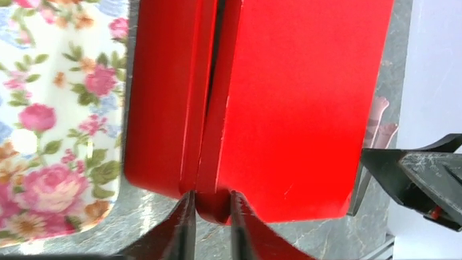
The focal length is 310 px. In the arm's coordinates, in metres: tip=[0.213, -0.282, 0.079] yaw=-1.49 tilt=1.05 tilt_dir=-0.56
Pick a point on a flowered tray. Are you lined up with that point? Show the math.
Flowered tray: pixel (42, 33)
Going straight down, the gripper lands at: (211, 200)
Error right in the picture ≈ -0.051 m
Error up in the picture ≈ 0.080 m
Picture right, in the arm's axes = (cos(yaw), sin(yaw)) = (cos(-1.49), sin(-1.49)) = (0.081, -0.997)
Picture up, in the arm's axes = (-sin(yaw), cos(yaw)) = (0.997, 0.081)
Move = error right · picture right + error up · picture up = -0.051 · (0.081, -0.997) + 0.080 · (0.997, 0.081) = (0.076, 0.057) m
New position = tip + move = (0.213, -0.282) + (0.076, 0.057) = (0.289, -0.225) m
Distance to move = √(0.076² + 0.057²) = 0.095 m
Lined up (within 0.02 m)? 0.095 ≥ 0.02, so no
